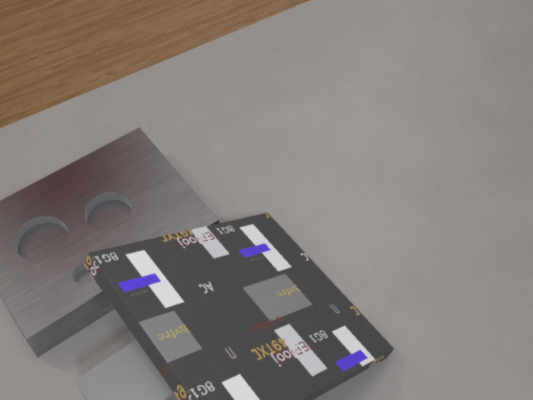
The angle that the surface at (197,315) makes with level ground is 31 deg.
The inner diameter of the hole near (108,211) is 4 centimeters.
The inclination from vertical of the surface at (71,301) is 90 deg.
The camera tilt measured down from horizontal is 55 deg.
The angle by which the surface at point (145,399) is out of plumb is 90 deg.
